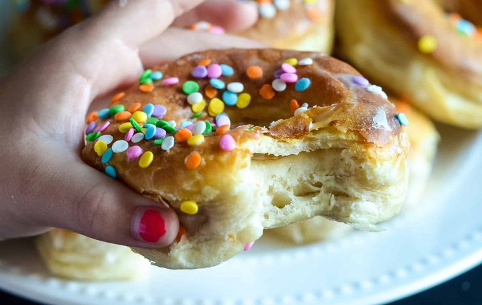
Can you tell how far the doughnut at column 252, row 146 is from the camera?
20.2 cm
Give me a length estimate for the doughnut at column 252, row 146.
8.0 cm
